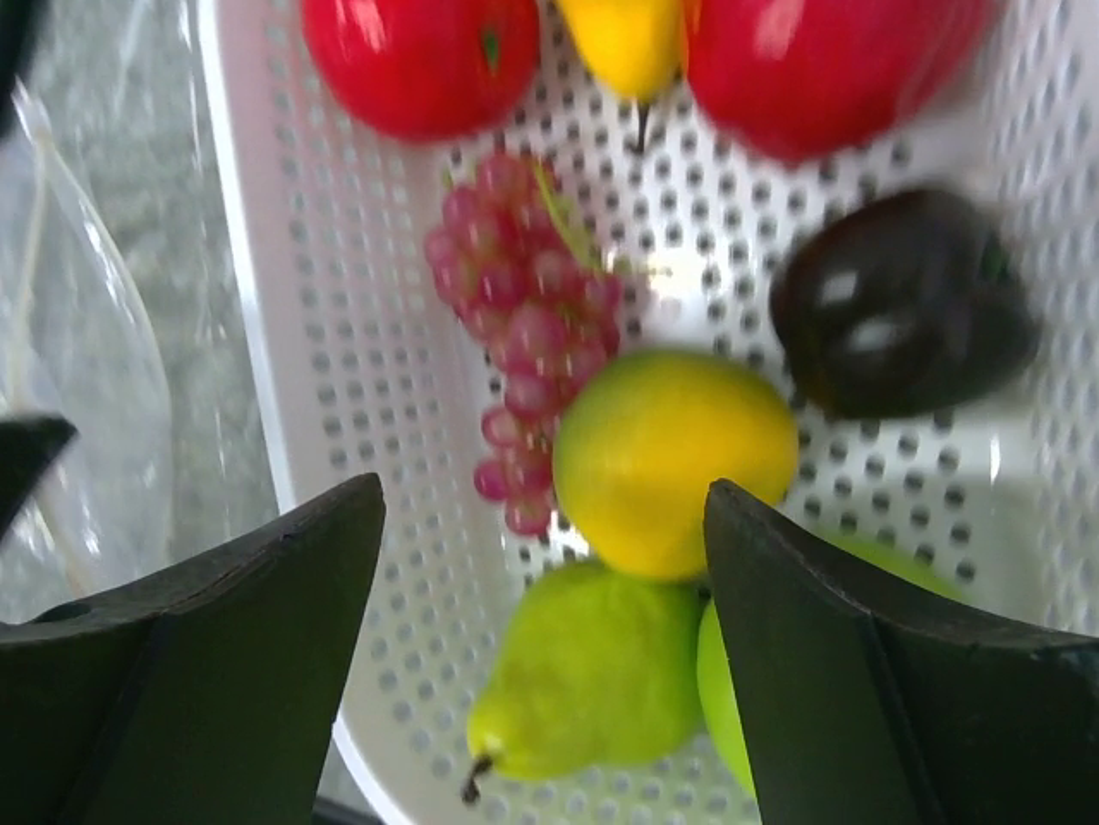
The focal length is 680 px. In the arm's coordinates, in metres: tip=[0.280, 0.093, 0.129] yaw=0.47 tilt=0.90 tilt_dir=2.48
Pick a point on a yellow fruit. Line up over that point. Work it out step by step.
Yellow fruit: pixel (670, 421)
Going straight down, the gripper lands at: (614, 465)
Error right in the image ≈ 0.014 m
Error up in the image ≈ 0.013 m
Image right, in the arm's axes = (cos(yaw), sin(yaw)) = (cos(0.47), sin(0.47)) = (0.892, 0.453)
Image up, in the arm's axes = (-sin(yaw), cos(yaw)) = (-0.453, 0.892)
Move = error right × image right + error up × image up = 0.014 × (0.892, 0.453) + 0.013 × (-0.453, 0.892) = (0.007, 0.018) m
New position = tip + move = (0.280, 0.093) + (0.007, 0.018) = (0.287, 0.111) m
Length of the move = √(0.007² + 0.018²) = 0.019 m
Lined up before the move (within 0.02 m)? 0.019 < 0.02, so yes
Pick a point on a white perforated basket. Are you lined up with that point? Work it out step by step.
White perforated basket: pixel (371, 382)
Going straight down, the gripper lands at: (614, 465)
Error right in the image ≈ -0.111 m
Error up in the image ≈ 0.019 m
Image right, in the arm's axes = (cos(yaw), sin(yaw)) = (cos(0.47), sin(0.47)) = (0.892, 0.453)
Image up, in the arm's axes = (-sin(yaw), cos(yaw)) = (-0.453, 0.892)
Move = error right × image right + error up × image up = -0.111 × (0.892, 0.453) + 0.019 × (-0.453, 0.892) = (-0.108, -0.033) m
New position = tip + move = (0.280, 0.093) + (-0.108, -0.033) = (0.172, 0.060) m
Length of the move = √((-0.108)² + (-0.033)²) = 0.113 m
Lined up (within 0.02 m)? 0.113 ≥ 0.02, so no
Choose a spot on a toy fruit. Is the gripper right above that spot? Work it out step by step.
Toy fruit: pixel (425, 69)
Going straight down, the gripper lands at: (614, 465)
Error right in the image ≈ -0.069 m
Error up in the image ≈ 0.120 m
Image right, in the arm's axes = (cos(yaw), sin(yaw)) = (cos(0.47), sin(0.47)) = (0.892, 0.453)
Image up, in the arm's axes = (-sin(yaw), cos(yaw)) = (-0.453, 0.892)
Move = error right × image right + error up × image up = -0.069 × (0.892, 0.453) + 0.120 × (-0.453, 0.892) = (-0.116, 0.076) m
New position = tip + move = (0.280, 0.093) + (-0.116, 0.076) = (0.164, 0.169) m
Length of the move = √((-0.116)² + 0.076²) = 0.139 m
Lined up (within 0.02 m)? 0.139 ≥ 0.02, so no
